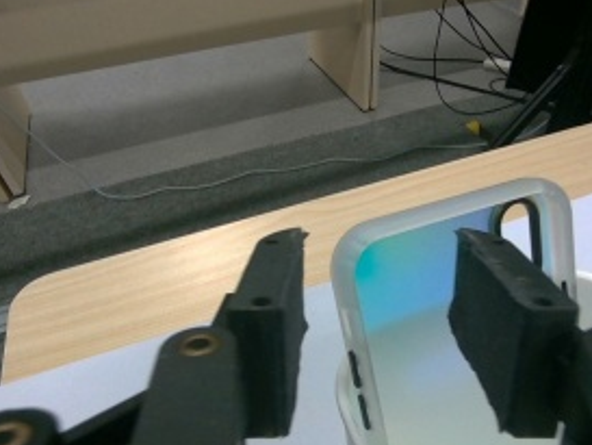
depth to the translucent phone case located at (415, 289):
120 millimetres
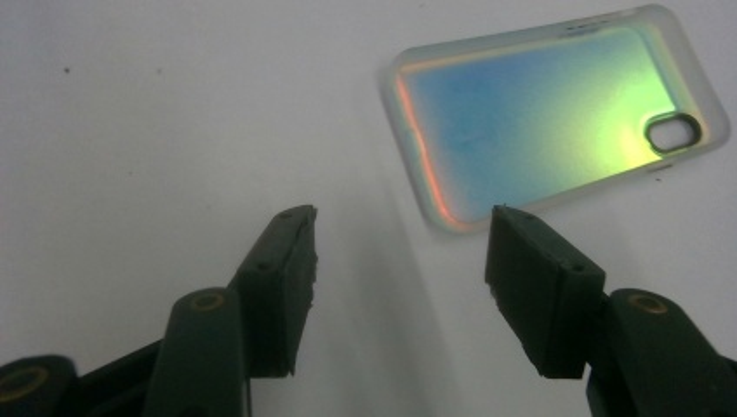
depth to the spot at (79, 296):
118 millimetres
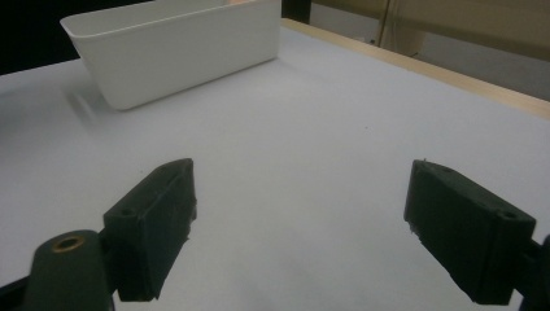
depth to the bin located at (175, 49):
343 millimetres
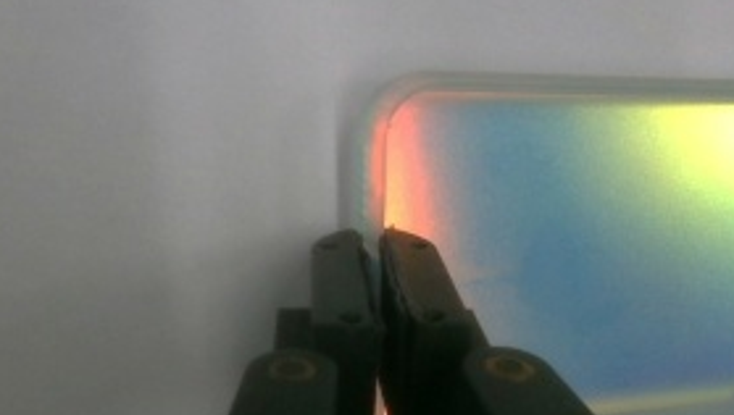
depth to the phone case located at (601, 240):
132 millimetres
